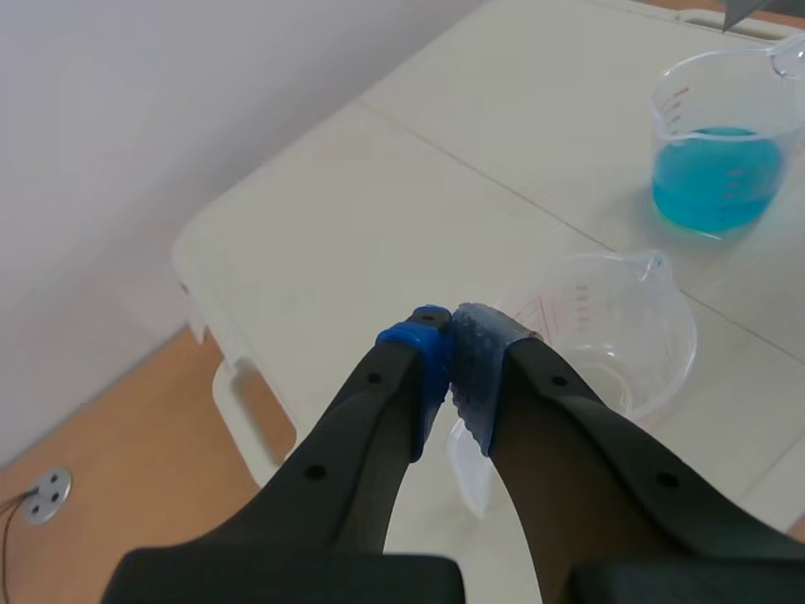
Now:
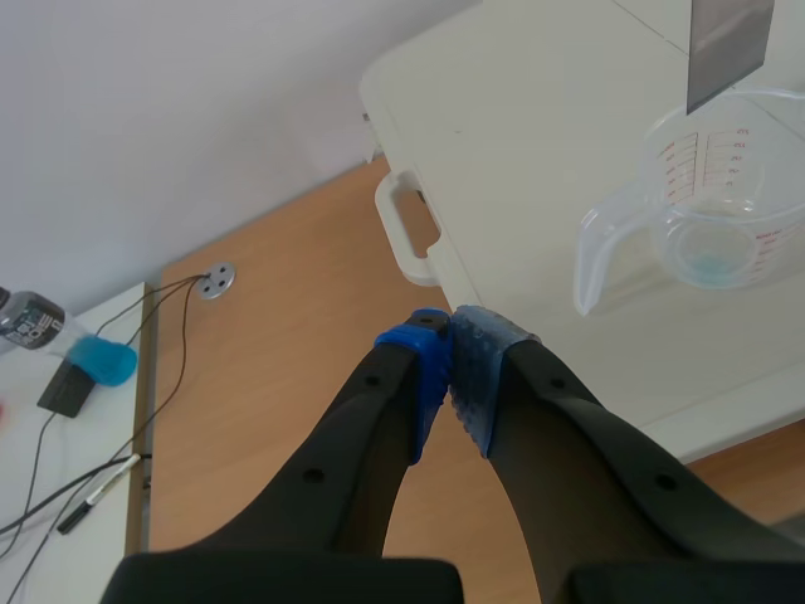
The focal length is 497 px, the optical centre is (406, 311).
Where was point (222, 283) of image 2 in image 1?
[55, 497]
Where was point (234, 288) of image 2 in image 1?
[71, 501]
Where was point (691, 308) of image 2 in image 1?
hidden
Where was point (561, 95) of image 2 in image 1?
[391, 240]
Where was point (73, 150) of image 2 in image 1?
out of view
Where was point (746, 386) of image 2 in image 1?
hidden
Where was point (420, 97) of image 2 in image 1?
[243, 261]
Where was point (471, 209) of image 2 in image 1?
[324, 394]
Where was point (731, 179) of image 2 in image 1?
[583, 327]
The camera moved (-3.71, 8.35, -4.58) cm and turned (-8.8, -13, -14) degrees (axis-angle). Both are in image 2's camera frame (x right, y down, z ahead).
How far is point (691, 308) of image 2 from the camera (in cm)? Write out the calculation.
Same point in image 1: hidden, so can't triangulate
Depth by eye ~ 30.7 cm
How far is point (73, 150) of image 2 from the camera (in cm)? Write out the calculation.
Same point in image 1: out of view, so can't triangulate
Depth by eye ~ 70.1 cm
